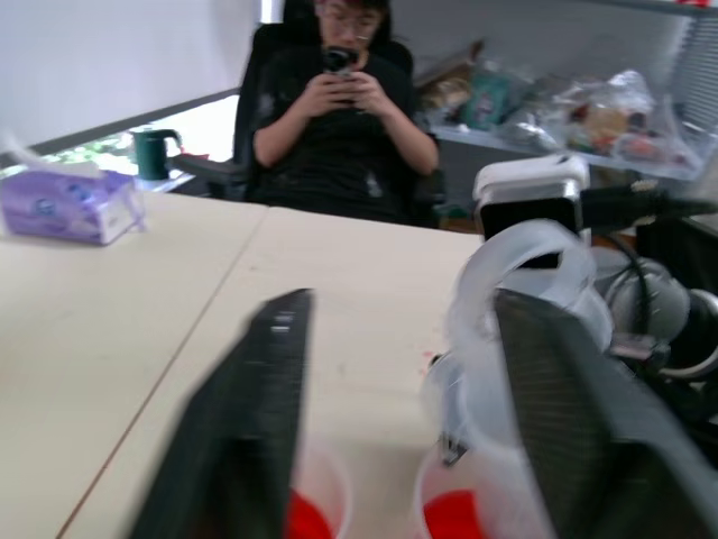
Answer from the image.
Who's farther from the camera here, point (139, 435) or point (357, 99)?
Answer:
point (357, 99)
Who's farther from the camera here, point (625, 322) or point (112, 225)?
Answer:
point (112, 225)
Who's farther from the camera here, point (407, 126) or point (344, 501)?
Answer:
point (407, 126)
